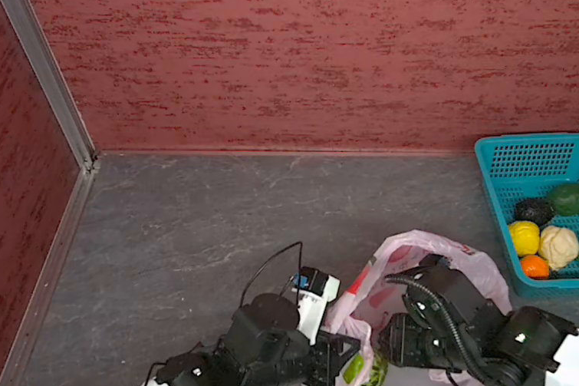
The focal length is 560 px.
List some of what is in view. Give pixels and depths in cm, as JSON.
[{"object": "dark purple mangosteen", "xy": [531, 209], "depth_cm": 108.3}, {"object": "dark green avocado", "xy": [570, 198], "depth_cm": 109.5}, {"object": "beige potato", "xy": [560, 245], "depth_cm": 101.7}, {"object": "yellow fruit", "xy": [527, 236], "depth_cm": 102.8}, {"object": "teal plastic perforated basket", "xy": [567, 213], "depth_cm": 111.4}, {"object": "orange fruit", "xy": [533, 265], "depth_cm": 99.2}]
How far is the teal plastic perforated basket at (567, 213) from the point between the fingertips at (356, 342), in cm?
58.4
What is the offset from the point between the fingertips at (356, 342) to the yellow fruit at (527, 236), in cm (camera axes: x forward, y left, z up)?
25.6, -32.9, 13.4
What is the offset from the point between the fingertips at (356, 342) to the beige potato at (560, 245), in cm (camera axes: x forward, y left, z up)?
24.5, -38.5, 11.8
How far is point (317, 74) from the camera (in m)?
1.11
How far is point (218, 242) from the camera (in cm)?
108.7
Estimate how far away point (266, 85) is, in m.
1.12
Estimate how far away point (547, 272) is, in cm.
100.9
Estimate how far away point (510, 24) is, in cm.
102.1
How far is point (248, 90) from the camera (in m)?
1.13
